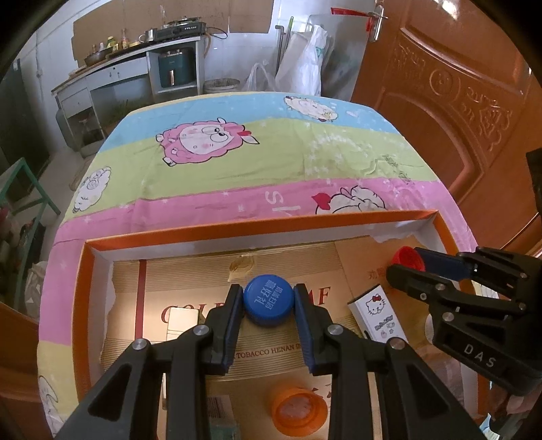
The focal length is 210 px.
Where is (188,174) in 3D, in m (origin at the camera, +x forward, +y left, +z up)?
(0.191, 0.081, 0.062)

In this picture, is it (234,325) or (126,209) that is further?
(126,209)

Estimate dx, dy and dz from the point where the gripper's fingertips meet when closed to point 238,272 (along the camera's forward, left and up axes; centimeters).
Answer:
(0.6, 2.0, 1.1)

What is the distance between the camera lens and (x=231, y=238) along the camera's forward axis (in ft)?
0.433

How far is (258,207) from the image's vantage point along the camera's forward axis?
173 millimetres

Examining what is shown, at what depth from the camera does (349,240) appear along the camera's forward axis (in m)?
0.158

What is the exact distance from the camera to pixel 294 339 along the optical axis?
115 millimetres

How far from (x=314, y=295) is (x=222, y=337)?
0.075 m

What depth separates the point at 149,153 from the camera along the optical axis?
0.209 metres

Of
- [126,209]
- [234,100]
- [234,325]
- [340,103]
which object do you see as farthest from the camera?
[340,103]

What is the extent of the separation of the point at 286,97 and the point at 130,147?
0.904ft

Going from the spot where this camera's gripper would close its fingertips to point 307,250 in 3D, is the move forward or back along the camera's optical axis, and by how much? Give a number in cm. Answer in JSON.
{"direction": "forward", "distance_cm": 1.9}

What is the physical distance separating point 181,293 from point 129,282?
0.146ft

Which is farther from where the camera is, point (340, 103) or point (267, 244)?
point (340, 103)

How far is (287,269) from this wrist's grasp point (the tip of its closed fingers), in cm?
2.0

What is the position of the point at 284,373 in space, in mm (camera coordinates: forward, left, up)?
(103, -9, -80)

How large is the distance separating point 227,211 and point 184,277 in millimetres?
66

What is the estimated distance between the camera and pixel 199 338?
7.2 cm

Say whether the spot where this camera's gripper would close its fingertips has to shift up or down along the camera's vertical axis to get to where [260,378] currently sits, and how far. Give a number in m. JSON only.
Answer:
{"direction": "down", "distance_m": 0.047}

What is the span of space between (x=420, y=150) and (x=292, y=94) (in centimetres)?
45.0

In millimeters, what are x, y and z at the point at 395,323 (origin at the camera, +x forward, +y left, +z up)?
(108, -81, -56)

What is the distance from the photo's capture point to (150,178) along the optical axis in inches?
7.27

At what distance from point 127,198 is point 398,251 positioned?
0.245 m

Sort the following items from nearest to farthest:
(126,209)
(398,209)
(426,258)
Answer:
(426,258) < (126,209) < (398,209)

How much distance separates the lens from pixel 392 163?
0.798 feet

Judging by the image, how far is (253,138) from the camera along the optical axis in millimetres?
231

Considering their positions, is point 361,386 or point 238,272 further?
point 238,272
